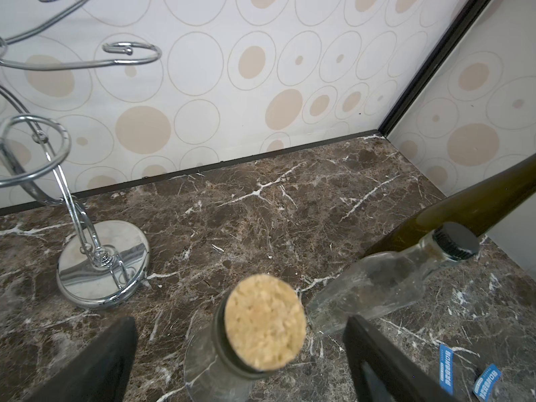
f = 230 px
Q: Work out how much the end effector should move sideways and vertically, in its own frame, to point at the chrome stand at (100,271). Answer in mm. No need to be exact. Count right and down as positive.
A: (-227, 175)
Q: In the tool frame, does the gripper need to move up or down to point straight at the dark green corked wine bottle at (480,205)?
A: down
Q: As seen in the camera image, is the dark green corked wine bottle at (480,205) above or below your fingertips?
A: above
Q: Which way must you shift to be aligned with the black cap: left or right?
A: right
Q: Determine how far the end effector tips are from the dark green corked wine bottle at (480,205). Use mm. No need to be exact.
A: 353
